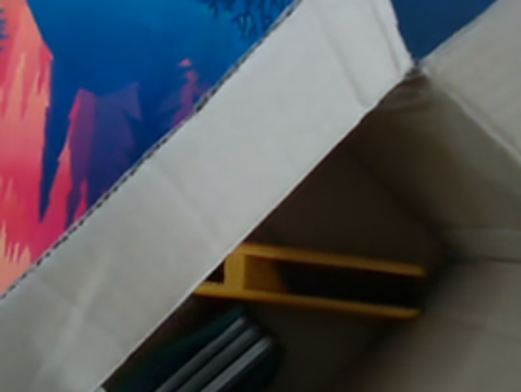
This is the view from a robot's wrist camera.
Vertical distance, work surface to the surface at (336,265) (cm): 2.5
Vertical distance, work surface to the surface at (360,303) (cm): 2.3
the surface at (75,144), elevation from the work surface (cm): 0.0
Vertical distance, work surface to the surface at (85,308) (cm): 15.9
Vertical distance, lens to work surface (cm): 40.8
